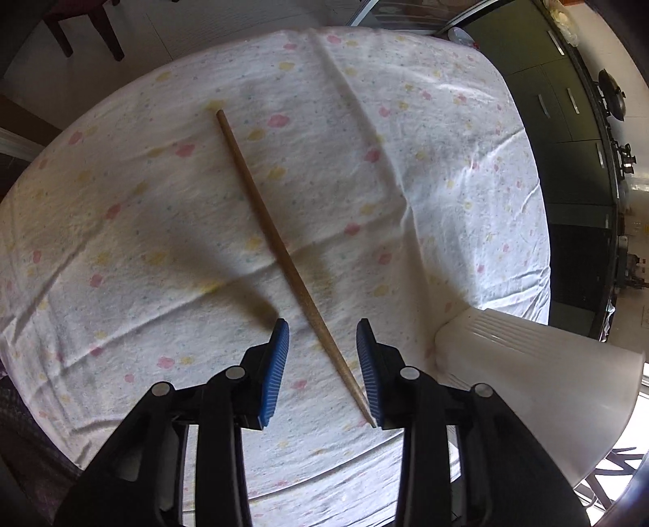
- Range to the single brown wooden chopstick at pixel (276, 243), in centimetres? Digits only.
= 12.2
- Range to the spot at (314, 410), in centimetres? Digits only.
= 14.4
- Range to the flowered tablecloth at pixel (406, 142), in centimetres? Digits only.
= 13.9
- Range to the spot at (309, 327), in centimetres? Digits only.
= 13.4
